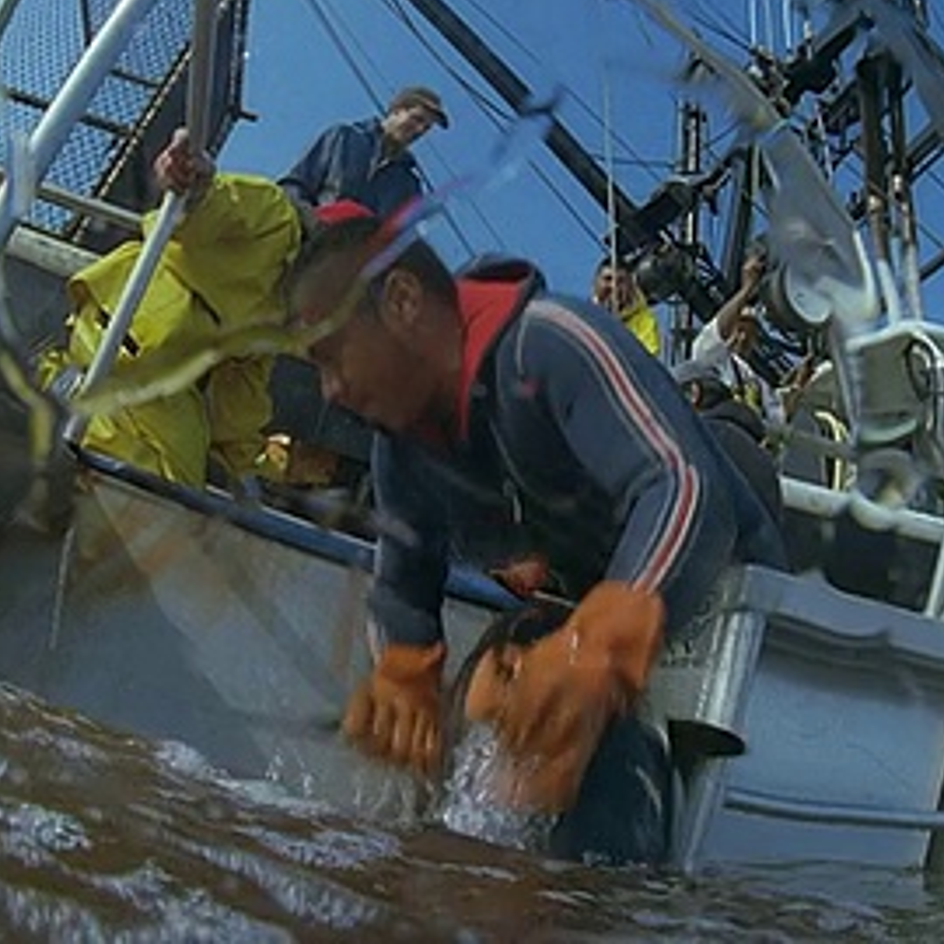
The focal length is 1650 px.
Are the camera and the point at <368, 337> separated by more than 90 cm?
Yes

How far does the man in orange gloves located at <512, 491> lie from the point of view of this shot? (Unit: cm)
238.8 cm

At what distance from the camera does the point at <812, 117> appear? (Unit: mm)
2573 mm

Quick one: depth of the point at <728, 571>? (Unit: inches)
92.2 in

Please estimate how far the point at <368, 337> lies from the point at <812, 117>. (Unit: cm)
82.9 cm

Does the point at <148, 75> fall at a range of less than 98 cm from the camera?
No

